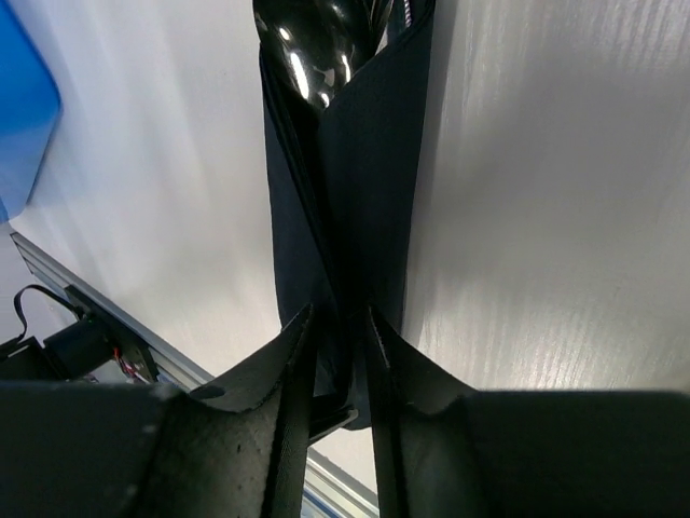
Input: Out of the shiny spoon bowl and point (584, 117), which one is the farther away?
Output: the shiny spoon bowl
Input: how far apart point (312, 264) and point (39, 65)
Measure in inches.
Output: about 10.7 in
Input: Point (5, 369) to point (386, 338), how far? Measure in inches.
Output: about 19.3 in
